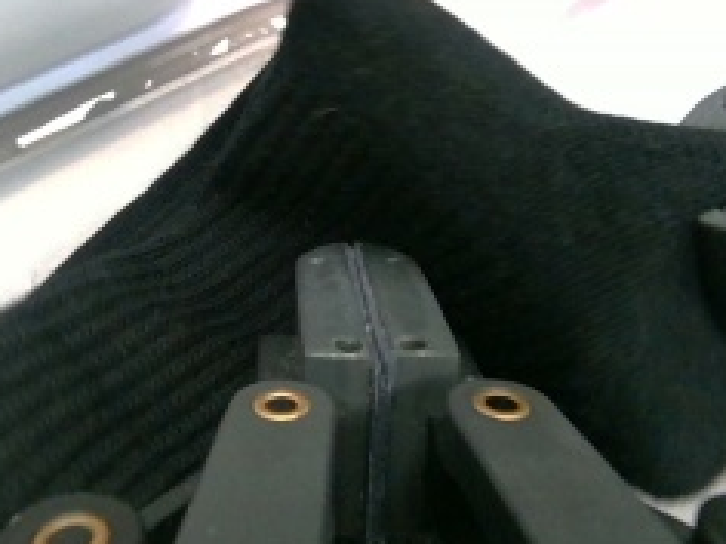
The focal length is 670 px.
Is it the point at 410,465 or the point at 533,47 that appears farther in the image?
the point at 533,47

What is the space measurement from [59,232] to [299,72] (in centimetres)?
6.8

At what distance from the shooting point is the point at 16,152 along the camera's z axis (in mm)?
134

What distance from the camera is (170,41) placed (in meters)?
0.156

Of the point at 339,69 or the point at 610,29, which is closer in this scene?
the point at 339,69

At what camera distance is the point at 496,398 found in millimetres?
70

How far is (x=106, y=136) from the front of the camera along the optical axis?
14.2 cm

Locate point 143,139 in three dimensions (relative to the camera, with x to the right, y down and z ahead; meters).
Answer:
(-0.049, -0.030, 0.144)

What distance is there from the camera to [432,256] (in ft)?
0.307

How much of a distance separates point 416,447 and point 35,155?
106mm

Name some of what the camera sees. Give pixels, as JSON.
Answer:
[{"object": "black ribbed sock", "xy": [429, 155]}]

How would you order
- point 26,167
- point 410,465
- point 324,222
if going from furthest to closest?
1. point 26,167
2. point 324,222
3. point 410,465

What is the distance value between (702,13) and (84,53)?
0.184 metres

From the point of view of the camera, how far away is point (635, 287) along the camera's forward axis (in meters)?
0.088

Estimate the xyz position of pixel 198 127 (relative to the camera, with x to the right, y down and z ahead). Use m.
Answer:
(-0.038, -0.033, 0.149)

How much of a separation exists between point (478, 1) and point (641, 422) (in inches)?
5.62

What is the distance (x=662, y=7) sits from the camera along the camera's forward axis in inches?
8.41

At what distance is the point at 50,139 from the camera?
138mm
